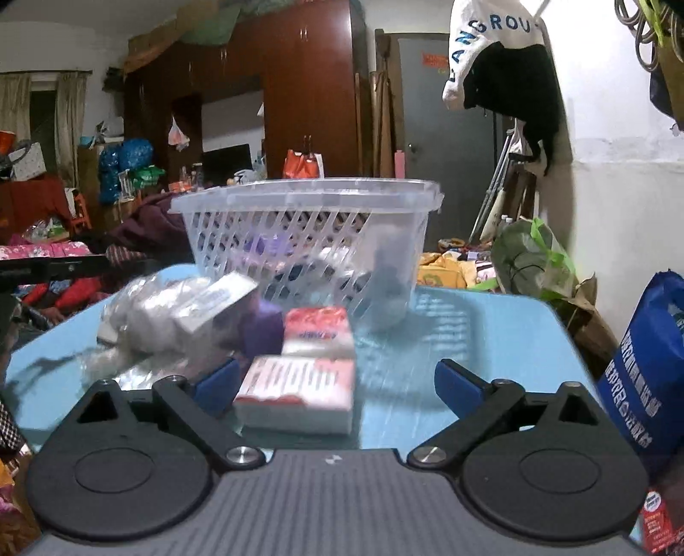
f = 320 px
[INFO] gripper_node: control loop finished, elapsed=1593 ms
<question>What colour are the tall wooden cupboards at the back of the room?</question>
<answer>Dark reddish brown</answer>
<question>What depth would a depth sensor at the camera report for the surface at (229, 223)? Answer in a sentence.</question>
<answer>The estimated depth of the surface at (229, 223) from the camera is 29.6 cm.</answer>
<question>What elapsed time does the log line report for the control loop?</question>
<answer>1593 ms</answer>
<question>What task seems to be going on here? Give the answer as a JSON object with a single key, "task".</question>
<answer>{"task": "Probably picking up the small packages and boxes, perhaps to put them in the basket"}</answer>
<question>Find the distance between the light blue desk near (470, 325) and the camera. Answer in a sentence.</question>
<answer>In camera coordinates, the light blue desk near (470, 325) has a depth of 30.1 cm.</answer>
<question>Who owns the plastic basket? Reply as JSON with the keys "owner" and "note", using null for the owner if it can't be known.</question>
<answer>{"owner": null, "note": "The photo can't show who owns the basket."}</answer>
